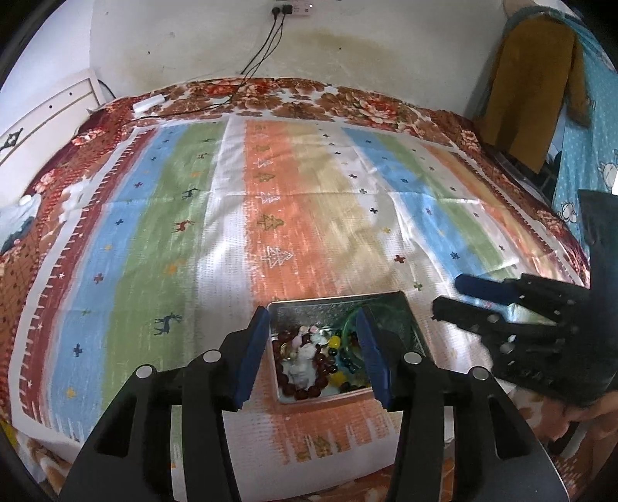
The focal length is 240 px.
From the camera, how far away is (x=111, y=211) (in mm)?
318

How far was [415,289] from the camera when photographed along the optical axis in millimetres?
320

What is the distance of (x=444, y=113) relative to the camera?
0.965 m

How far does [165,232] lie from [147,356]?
19.4 cm

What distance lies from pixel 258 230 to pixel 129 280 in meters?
0.206

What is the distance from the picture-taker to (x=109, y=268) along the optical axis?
0.250 meters

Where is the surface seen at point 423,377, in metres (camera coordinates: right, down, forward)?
(0.037, 0.041, 0.066)

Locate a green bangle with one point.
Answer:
[349, 323]

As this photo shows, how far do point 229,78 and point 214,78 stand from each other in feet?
0.239

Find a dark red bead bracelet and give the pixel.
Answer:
[309,392]

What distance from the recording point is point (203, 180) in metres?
0.412

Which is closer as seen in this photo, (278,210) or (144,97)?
(278,210)

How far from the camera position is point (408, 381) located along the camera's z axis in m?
0.069

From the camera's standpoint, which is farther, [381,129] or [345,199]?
[381,129]

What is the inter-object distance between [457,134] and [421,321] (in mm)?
1141

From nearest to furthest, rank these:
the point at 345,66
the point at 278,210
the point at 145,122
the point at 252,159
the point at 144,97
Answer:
the point at 278,210
the point at 252,159
the point at 145,122
the point at 144,97
the point at 345,66

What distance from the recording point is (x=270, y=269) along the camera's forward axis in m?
0.309

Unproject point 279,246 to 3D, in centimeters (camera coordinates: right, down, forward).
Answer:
(-4.8, -1.3, 33.8)

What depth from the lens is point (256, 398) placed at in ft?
0.643

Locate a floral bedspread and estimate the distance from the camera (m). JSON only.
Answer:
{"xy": [378, 102], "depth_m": 0.885}

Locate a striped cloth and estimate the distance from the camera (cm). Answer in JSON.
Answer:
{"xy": [293, 216], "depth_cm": 38.6}
